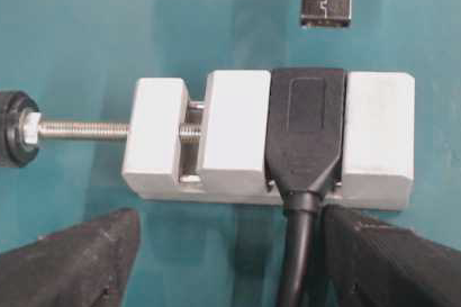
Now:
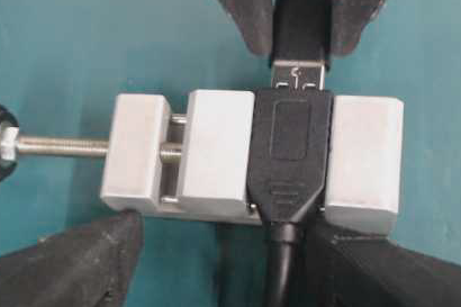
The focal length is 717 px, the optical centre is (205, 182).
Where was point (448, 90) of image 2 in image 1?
[460, 76]
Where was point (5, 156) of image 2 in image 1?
[28, 140]
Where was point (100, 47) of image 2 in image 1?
[122, 38]
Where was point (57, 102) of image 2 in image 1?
[80, 90]
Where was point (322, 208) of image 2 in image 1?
[339, 181]
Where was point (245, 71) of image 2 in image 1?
[262, 59]
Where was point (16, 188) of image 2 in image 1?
[38, 171]
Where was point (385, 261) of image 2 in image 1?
on the gripper
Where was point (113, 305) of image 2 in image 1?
on the gripper
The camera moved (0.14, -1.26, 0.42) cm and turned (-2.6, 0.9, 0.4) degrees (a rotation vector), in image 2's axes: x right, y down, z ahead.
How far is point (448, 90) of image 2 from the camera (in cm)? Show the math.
In image 1: (460, 76)
Lens distortion: small
Without the rotation = (460, 76) rotated by (2.6, -0.9, -0.4) degrees = (448, 41)
Parallax in y = 41 − 90 = -49 px
Pixels from centre = 41 − 182 = -141 px
Depth = (focal length × move down − pixels from centre × move ahead) / parallax = (717 × (-1.26) − (-141) × 0.42) / (-49) = (-903.42 − (-59.22)) / (-49) = -844.2 / (-49) = 17.2 cm
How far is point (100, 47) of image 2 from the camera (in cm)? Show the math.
In image 1: (122, 38)
Lens distortion: small
Without the rotation = (122, 38) rotated by (2.6, -0.9, -0.4) degrees = (109, 4)
Parallax in y = 4 − 47 = -43 px
Pixels from centre = 4 − 182 = -178 px
Depth = (focal length × move down − pixels from centre × move ahead) / parallax = (717 × (-1.26) − (-178) × 0.42) / (-43) = (-903.42 − (-74.76)) / (-43) = -828.66 / (-43) = 19.3 cm
